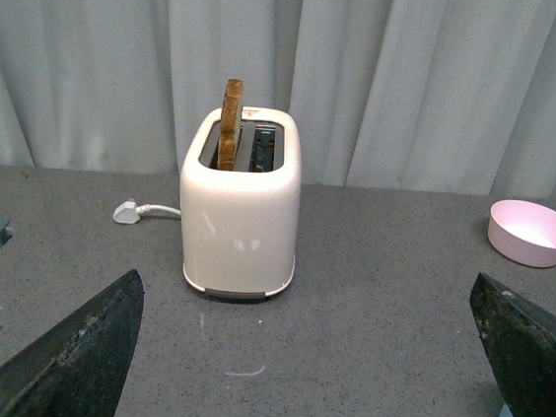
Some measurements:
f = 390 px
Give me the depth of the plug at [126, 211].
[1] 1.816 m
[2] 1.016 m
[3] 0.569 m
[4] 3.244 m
3

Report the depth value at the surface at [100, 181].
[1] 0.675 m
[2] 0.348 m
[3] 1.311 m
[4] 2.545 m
1

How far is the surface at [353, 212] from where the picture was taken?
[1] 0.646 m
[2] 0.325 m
1

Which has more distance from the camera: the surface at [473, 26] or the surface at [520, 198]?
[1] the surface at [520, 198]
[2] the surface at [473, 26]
1

